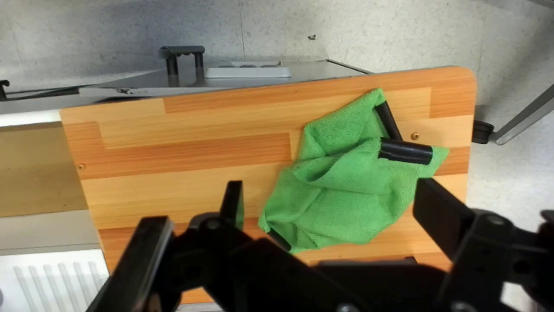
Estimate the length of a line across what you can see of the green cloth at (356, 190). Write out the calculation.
Real size: about 13.2 cm
Edge pixels: (300, 140), (393, 223)
Size in the image = sqrt((393 - 300)^2 + (223 - 140)^2) = 125 px
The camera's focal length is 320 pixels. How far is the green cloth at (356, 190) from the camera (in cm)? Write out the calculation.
Distance = focal length * real size / size in the image = 320 * 13.2 / 125 = 33.8 cm
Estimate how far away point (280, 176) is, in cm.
32.4
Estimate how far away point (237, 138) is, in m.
0.324
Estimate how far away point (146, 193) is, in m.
0.345
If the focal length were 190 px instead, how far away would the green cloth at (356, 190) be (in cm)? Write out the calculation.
Distance = focal length * real size / size in the image = 190 * 13.2 / 125 = 20.1 cm
